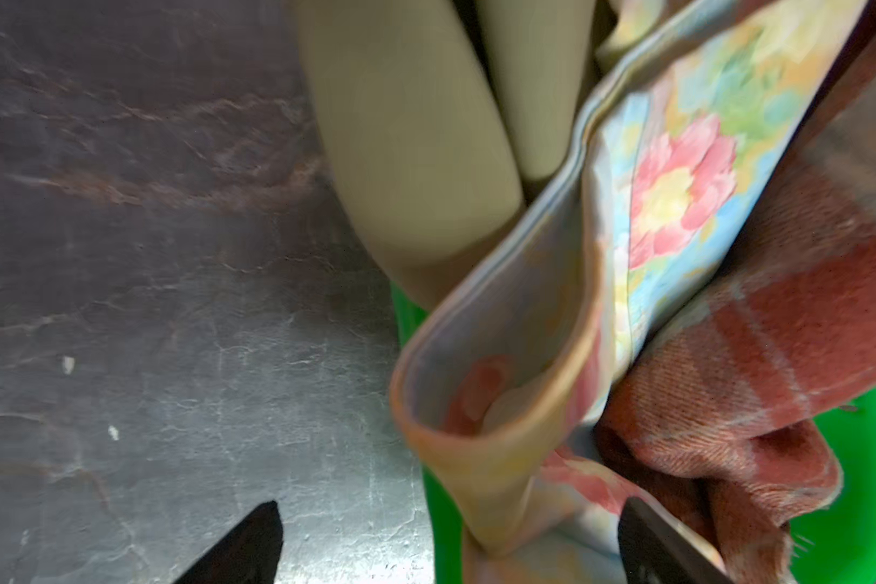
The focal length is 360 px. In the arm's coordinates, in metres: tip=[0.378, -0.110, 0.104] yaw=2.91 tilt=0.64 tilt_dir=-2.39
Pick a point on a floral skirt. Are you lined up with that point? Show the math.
Floral skirt: at (664, 198)
Spot straight below the gripper: (373, 432)
Gap right in the image: about 0.068 m
Gap up in the image: about 0.085 m
Image right, in the arm's axes = (cos(yaw), sin(yaw)) = (cos(2.91), sin(2.91)) = (-0.973, 0.230)
Image up, in the arm's axes = (-sin(yaw), cos(yaw)) = (-0.230, -0.973)
Move = gap right * image right + gap up * image up = 0.068 * (-0.973, 0.230) + 0.085 * (-0.230, -0.973) = (-0.086, -0.067) m
New position = tip + move = (0.378, -0.110) + (-0.086, -0.067) = (0.292, -0.177) m
Distance to move = sqrt((-0.086)^2 + (-0.067)^2) = 0.109 m
Lined up (within 0.02 m)? 0.109 >= 0.02, so no
